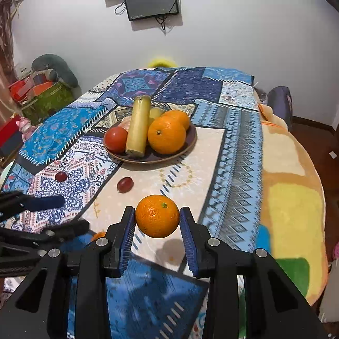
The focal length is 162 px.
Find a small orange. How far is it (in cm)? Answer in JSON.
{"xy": [157, 215], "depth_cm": 10.9}
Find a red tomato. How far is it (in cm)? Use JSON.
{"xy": [116, 139], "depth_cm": 27.4}
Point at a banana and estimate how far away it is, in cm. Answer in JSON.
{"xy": [138, 128], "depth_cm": 26.6}
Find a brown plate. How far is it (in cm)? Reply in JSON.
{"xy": [160, 158], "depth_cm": 27.7}
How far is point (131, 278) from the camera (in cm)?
16.0
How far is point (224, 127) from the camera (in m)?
0.330
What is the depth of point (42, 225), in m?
0.215
